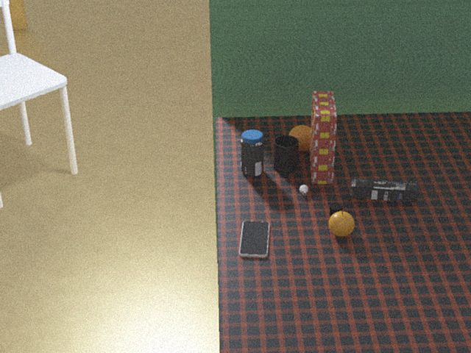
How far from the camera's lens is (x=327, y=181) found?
2273 millimetres

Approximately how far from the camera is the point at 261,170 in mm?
2316

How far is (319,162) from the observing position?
224.2 cm

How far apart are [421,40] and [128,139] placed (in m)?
1.714

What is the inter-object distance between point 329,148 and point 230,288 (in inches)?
21.42

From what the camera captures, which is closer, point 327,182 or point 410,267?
point 410,267

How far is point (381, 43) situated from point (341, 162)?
1.503 feet

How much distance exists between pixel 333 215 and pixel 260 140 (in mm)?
342

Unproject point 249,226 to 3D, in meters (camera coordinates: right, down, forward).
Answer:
(0.037, 0.132, 2.090)

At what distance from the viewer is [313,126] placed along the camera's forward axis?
2211mm

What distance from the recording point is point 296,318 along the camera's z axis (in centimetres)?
179.9

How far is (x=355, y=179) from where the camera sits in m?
2.227

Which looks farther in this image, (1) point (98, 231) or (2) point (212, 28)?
(1) point (98, 231)

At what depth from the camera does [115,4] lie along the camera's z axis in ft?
17.930

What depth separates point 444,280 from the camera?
1.907m

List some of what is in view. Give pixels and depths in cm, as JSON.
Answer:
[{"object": "phone", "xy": [255, 239], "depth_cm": 204.3}, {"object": "mug", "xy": [285, 154], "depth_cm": 229.3}]

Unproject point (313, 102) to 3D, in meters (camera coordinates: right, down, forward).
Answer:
(0.219, -0.206, 2.232)

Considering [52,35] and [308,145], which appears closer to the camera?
[308,145]
